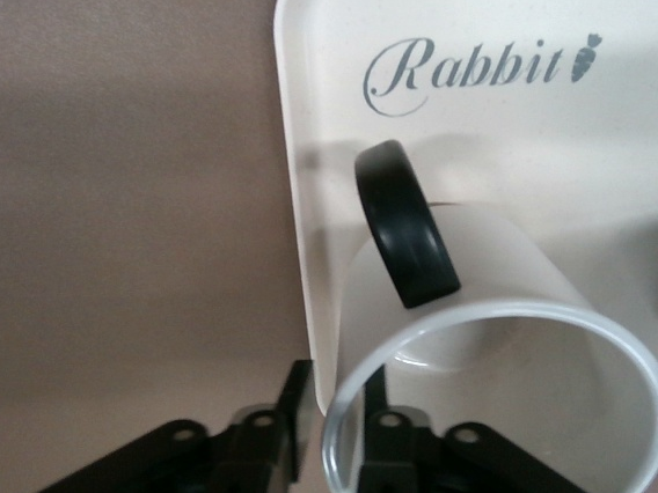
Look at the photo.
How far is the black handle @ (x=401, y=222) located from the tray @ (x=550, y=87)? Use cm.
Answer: Straight line: 9.8 cm.
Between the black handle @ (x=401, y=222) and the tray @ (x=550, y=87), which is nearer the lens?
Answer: Pretty sure it's the black handle.
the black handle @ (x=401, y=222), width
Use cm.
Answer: Around 1.5 cm, I'd say.
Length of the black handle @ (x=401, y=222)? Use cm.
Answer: That's around 4.6 cm.
